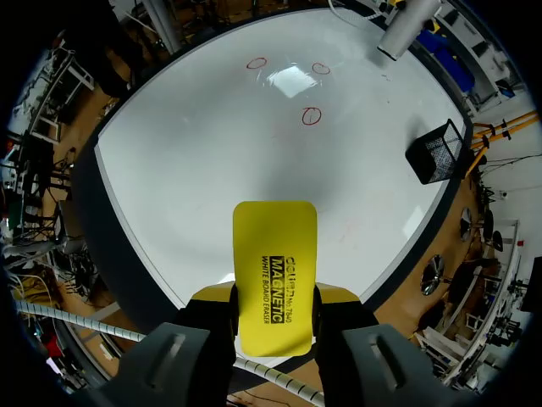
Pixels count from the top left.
Pick the farther one: pixel column 258, row 98 or pixel column 222, row 303. The farther one is pixel column 258, row 98.
What's the 3D distance pixel column 299, row 110 to pixel column 258, row 98? approx 66 mm
Pixel column 348, row 69 is how far from the camera? Estimated at 254 mm.
Where along the depth axis is pixel column 284, row 164, counting from the camera? About 237 mm.
i need the depth for pixel column 211, row 91 Roughly 240 mm.
